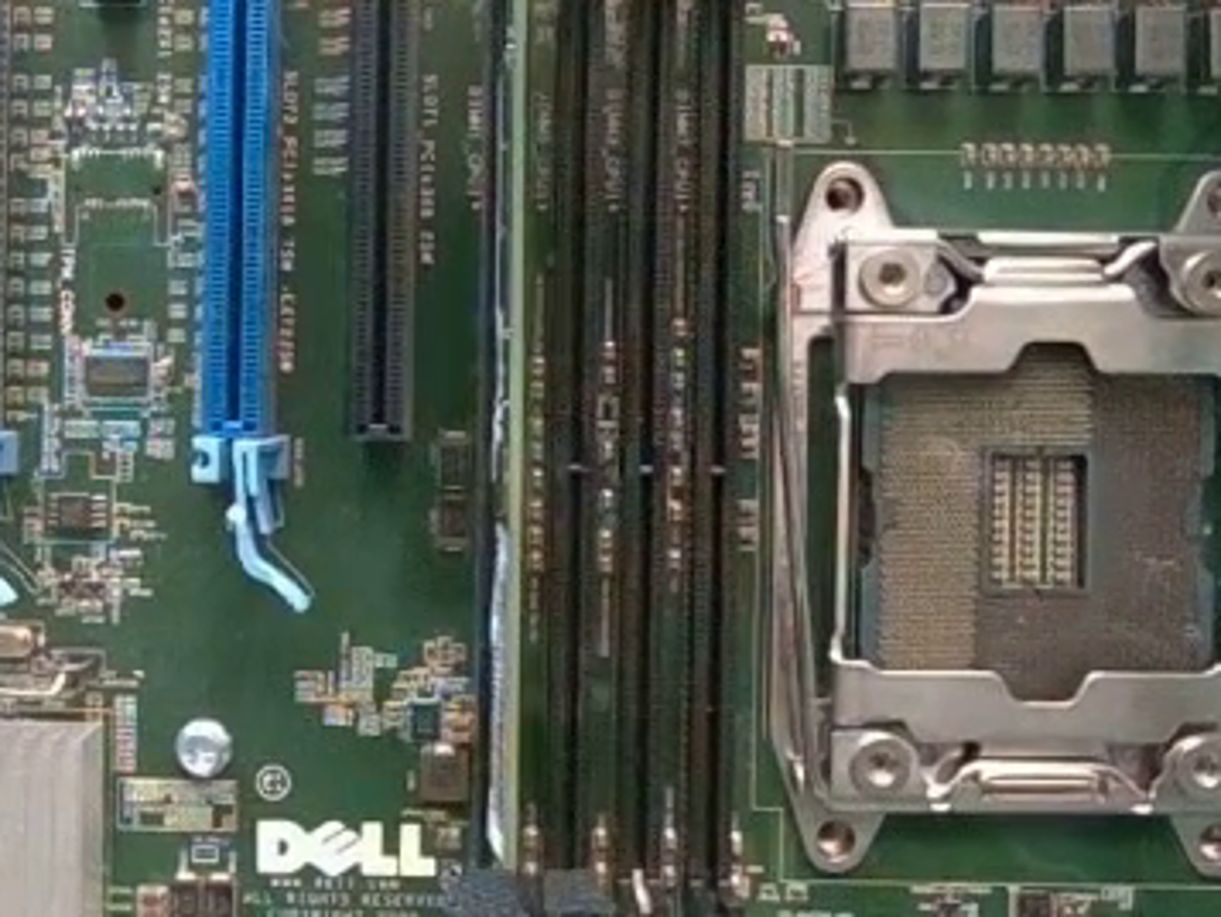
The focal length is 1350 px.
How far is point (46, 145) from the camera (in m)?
0.201
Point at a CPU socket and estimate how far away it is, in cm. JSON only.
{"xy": [1027, 473], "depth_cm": 19.6}
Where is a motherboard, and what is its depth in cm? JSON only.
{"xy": [398, 244], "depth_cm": 19.6}
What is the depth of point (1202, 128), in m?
0.198
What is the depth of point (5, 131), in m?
0.201
